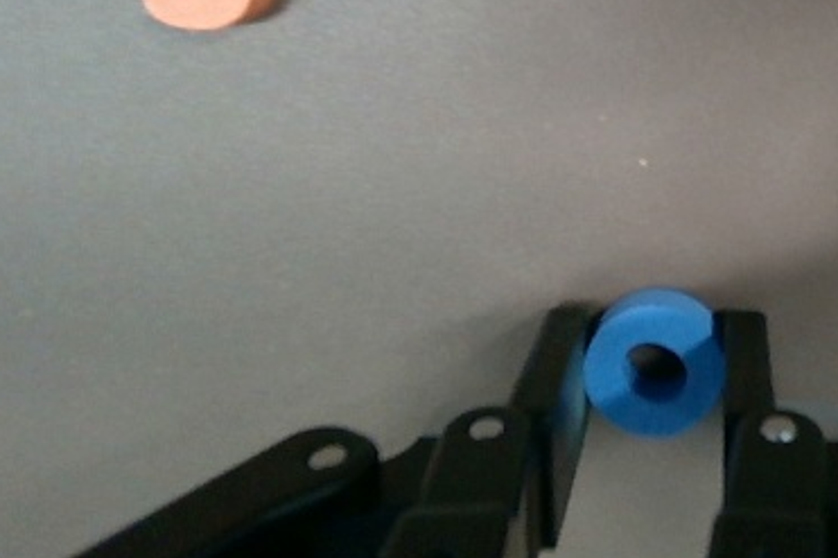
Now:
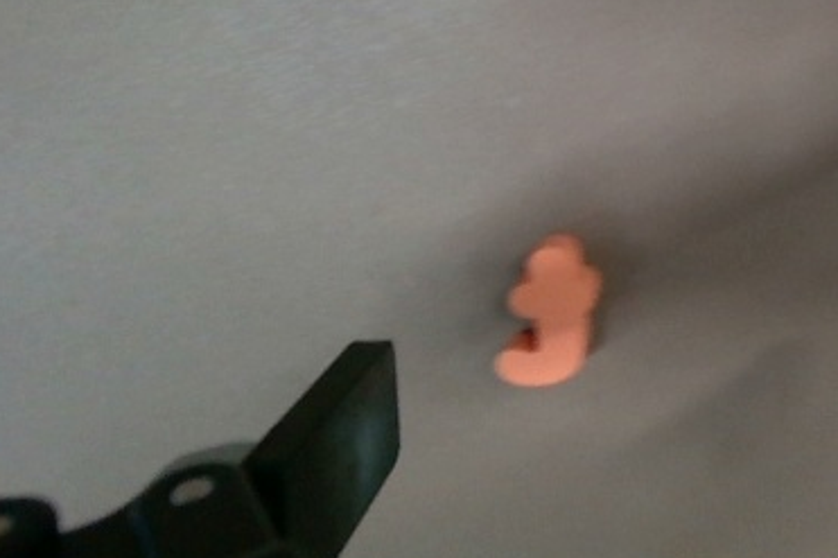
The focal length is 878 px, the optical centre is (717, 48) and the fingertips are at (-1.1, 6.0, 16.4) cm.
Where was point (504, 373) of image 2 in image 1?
[151, 8]
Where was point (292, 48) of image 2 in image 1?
out of view
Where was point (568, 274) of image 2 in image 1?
out of view
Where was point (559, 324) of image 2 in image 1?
out of view
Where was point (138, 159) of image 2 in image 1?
out of view
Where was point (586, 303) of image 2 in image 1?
out of view
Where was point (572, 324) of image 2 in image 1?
out of view
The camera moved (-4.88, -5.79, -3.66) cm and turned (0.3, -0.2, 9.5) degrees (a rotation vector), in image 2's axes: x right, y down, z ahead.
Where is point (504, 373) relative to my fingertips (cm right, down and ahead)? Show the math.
Match in image 1: (151, 8)
Lens distortion: small
With the camera's turn undone = (151, 8) rotated by (-0.3, 0.2, -9.5) degrees = (157, 106)
Parallax in x = 157 - 504 = -347 px
Pixels from centre = 157 - 717 = -560 px
Depth = (focal length * move right - pixels from centre * move ahead) / parallax = (878 * (-4.88) - (-560) * (-3.66)) / (-347) = (-4284.64 - 2049.6) / (-347) = -6334.24 / (-347) = 18.3 cm
Right of the camera = (x - centre x) * depth / focal length = (504 - 717) * 18.3 / 878 = -4.4 cm
Down from the camera = (y - centre y) * depth / focal length = (373 - 48) * 18.3 / 878 = 6.8 cm
From the fingertips = (right, down, depth) - fingertips = (-4.4, 6.8, 18.3) - (-1.1, 6.0, 16.4) = (-3.3, 0.8, 1.9) cm
Between the fingers? no
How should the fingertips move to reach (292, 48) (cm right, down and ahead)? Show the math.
Match in image 1: out of view, so can't triangulate
Depth: about 17.9 cm
Right of the camera = (x - centre x) * depth / focal length = (292 - 717) * 17.9 / 878 = -8.7 cm
Down from the camera = (y - centre y) * depth / focal length = (48 - 48) * 17.9 / 878 = 0.0 cm
From the fingertips = (right, down, depth) - fingertips = (-8.7, 0.0, 17.9) - (-1.1, 6.0, 16.4) = (-7.6, -6.0, 1.5) cm
Between the fingers? no
